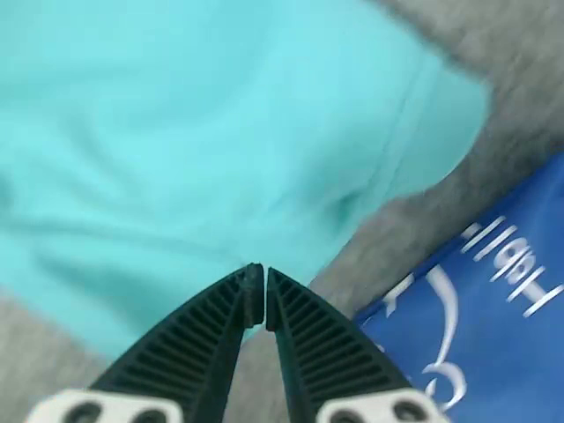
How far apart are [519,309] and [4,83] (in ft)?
0.798

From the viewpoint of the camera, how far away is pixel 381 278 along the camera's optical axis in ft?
0.647

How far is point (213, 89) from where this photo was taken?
0.542 feet

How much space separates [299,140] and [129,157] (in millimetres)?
74

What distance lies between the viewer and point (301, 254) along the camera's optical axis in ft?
0.626

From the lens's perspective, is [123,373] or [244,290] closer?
[123,373]

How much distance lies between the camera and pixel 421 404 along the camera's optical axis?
74 mm

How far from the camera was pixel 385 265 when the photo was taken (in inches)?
7.69

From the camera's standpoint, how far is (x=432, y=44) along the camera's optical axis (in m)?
0.165

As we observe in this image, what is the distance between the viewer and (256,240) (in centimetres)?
18.7

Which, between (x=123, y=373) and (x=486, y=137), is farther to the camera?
(x=486, y=137)

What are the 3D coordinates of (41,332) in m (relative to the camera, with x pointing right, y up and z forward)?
(-0.123, -0.060, 0.196)

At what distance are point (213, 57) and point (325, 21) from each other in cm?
4.7

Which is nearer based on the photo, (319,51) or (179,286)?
(319,51)

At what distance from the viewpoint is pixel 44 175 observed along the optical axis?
0.564 ft

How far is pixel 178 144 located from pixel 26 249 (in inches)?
3.40

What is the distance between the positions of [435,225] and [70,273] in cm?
17.4

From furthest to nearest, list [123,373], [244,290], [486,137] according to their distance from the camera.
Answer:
[486,137] > [244,290] > [123,373]

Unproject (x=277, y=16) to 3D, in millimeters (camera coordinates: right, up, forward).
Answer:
(-5, 78, 159)

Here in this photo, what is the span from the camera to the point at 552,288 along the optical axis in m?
0.186

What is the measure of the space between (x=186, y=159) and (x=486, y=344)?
0.533ft

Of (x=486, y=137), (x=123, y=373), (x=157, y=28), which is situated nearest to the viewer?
(x=123, y=373)

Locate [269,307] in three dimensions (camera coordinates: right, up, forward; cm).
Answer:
(-0.7, -3.0, 12.5)
